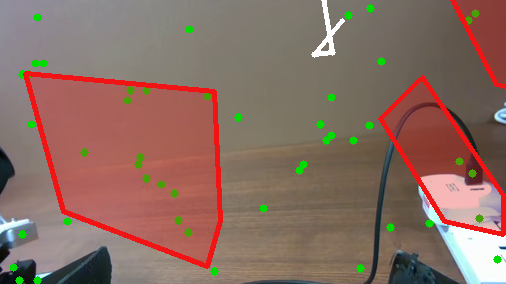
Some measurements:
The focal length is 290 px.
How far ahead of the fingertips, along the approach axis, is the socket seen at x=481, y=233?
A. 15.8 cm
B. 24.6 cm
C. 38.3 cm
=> A
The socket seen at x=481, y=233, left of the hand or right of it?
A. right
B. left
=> A
